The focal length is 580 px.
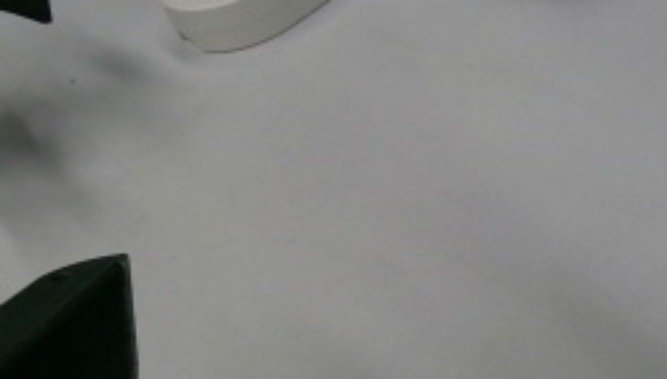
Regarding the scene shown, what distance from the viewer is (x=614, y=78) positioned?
248mm

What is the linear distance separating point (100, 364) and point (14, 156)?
315 mm

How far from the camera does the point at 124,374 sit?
0.089 metres

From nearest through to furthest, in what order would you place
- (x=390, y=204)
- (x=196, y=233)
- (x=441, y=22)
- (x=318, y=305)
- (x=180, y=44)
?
(x=318, y=305) < (x=390, y=204) < (x=196, y=233) < (x=441, y=22) < (x=180, y=44)

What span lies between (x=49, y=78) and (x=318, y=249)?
10.76 inches

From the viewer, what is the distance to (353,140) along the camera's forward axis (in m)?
0.271

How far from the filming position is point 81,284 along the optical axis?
0.082 metres

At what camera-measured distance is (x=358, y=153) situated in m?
0.264

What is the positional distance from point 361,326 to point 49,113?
10.71 inches

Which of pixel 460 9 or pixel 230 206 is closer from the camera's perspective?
pixel 230 206

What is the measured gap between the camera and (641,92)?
238 millimetres

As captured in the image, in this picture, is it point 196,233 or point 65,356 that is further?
point 196,233

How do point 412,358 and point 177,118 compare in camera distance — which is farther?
point 177,118

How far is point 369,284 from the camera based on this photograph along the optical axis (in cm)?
21.5

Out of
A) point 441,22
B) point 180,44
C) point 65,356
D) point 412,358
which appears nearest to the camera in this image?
point 65,356

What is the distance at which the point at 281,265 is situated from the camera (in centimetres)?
23.3

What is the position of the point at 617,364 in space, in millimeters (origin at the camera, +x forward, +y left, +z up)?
(168, -86, -53)

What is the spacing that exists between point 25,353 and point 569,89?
0.783 ft

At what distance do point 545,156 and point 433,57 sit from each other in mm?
90

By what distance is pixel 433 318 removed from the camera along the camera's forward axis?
19.7cm

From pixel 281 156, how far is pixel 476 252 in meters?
0.110

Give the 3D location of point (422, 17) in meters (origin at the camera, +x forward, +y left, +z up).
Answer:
(0.323, -0.049, 0.094)

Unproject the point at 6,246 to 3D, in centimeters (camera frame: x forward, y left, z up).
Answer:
(29.5, 16.5, -2.9)
